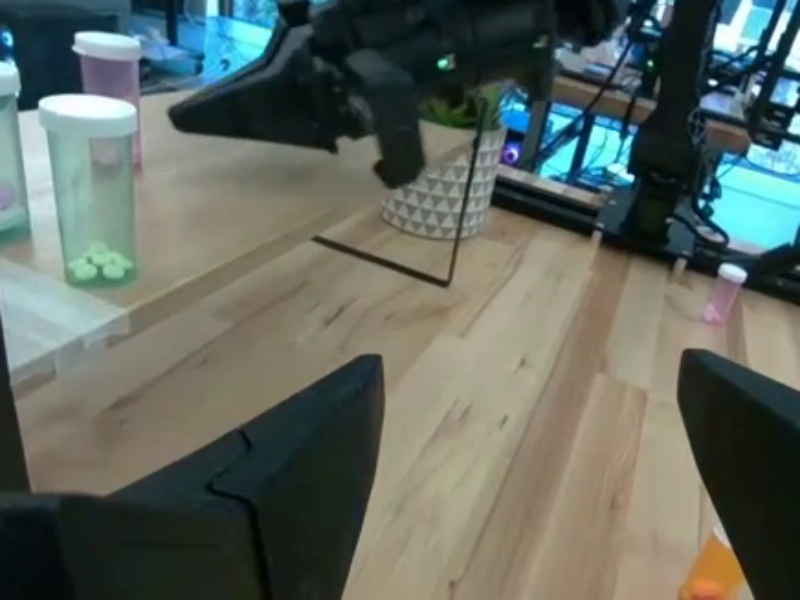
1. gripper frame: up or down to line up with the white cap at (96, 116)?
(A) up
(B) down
A
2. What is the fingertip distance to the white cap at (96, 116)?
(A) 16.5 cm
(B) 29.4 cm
A
